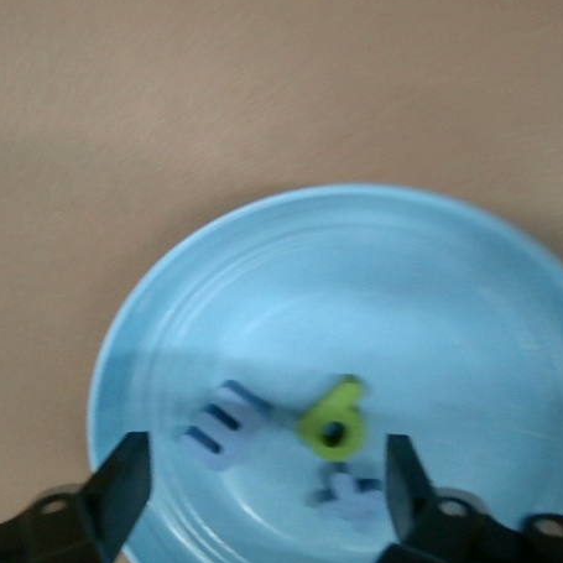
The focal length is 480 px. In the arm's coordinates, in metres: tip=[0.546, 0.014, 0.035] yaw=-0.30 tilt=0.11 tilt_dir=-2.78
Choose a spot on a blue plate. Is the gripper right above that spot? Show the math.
Blue plate: pixel (486, 355)
Spot straight below the gripper: (279, 423)
Gap right in the image ≈ 0.082 m
Gap up in the image ≈ 0.030 m
Image right, in the arm's axes = (cos(yaw), sin(yaw)) = (cos(-0.30), sin(-0.30)) = (0.955, -0.296)
Image up, in the arm's axes = (-sin(yaw), cos(yaw)) = (0.296, 0.955)
Move = gap right × image right + gap up × image up = 0.082 × (0.955, -0.296) + 0.030 × (0.296, 0.955) = (0.087, 0.004) m
Target = tip + move = (0.546, 0.014) + (0.087, 0.004) = (0.633, 0.018) m
Distance to move = √(0.087² + 0.004²) = 0.087 m
Lined up (within 0.02 m)? 0.087 ≥ 0.02, so no
